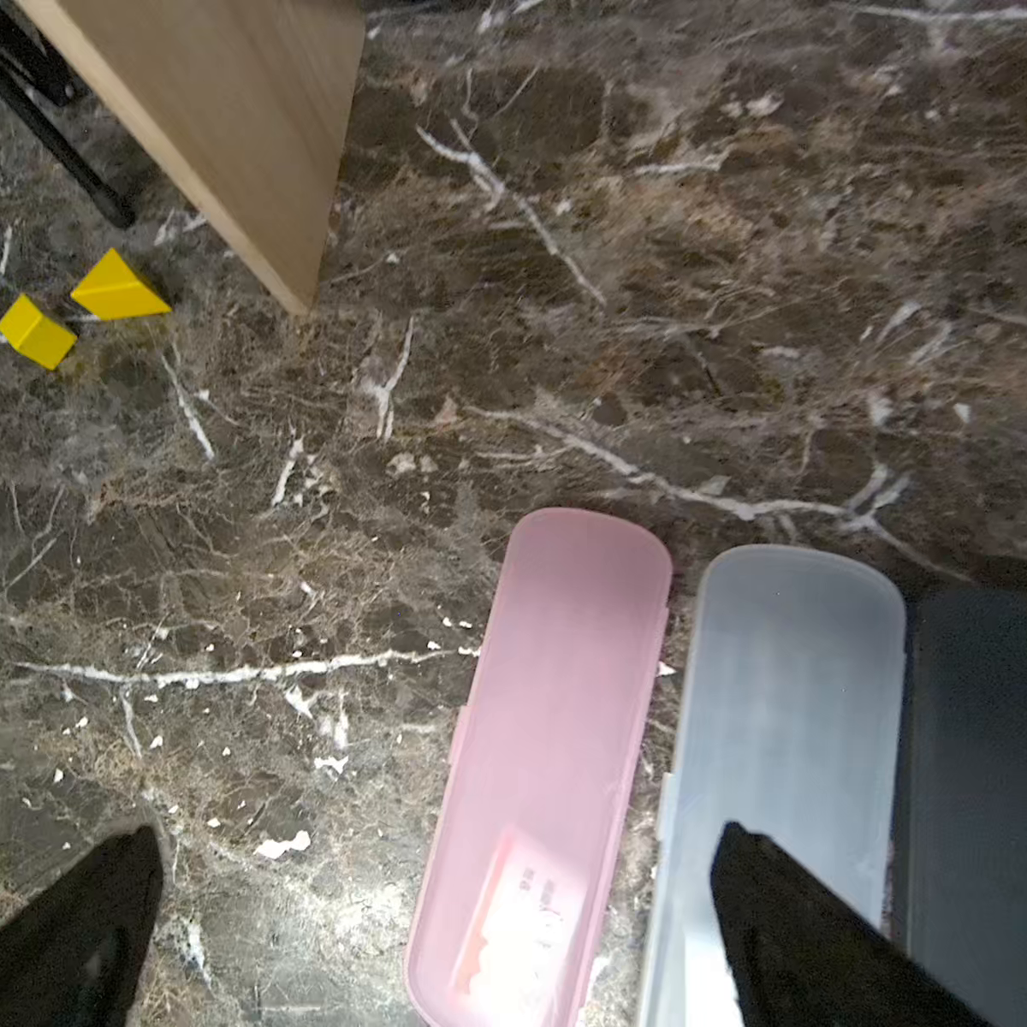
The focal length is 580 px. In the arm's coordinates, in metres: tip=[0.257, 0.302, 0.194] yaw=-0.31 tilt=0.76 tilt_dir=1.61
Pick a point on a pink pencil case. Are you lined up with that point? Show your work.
Pink pencil case: at (548, 733)
Where the gripper would land, going straight down: (549, 749)
Error right in the picture ≈ 0.000 m
Error up in the picture ≈ 0.006 m
Picture right, in the arm's axes = (cos(yaw), sin(yaw)) = (cos(-0.31), sin(-0.31)) = (0.952, -0.305)
Picture up, in the arm's axes = (-sin(yaw), cos(yaw)) = (0.305, 0.952)
Move = error right × picture right + error up × picture up = 0.000 × (0.952, -0.305) + 0.006 × (0.305, 0.952) = (0.002, 0.006) m
New position = tip + move = (0.257, 0.302) + (0.002, 0.006) = (0.259, 0.308) m
Distance to move = √(0.002² + 0.006²) = 0.006 m
Lined up (within 0.02 m)? 0.006 < 0.02, so yes
